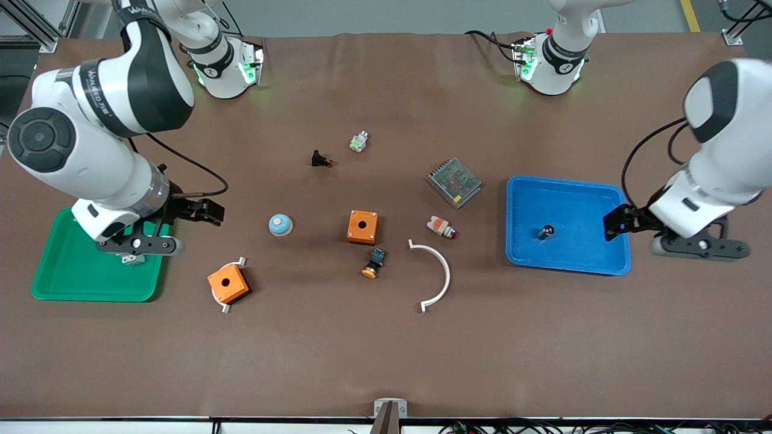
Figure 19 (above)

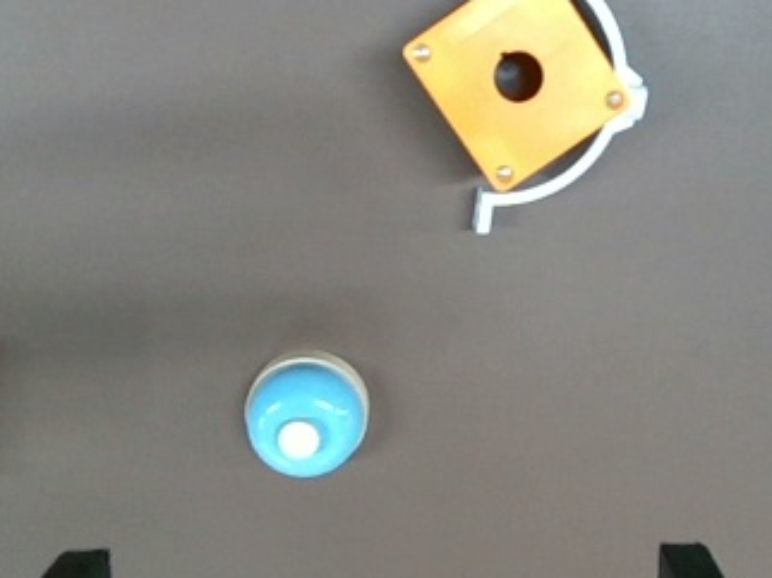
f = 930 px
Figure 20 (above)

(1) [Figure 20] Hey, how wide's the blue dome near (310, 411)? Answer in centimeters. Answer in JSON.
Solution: {"answer_cm": 6.3}
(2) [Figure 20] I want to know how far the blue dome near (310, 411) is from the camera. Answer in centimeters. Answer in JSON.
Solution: {"answer_cm": 46.2}
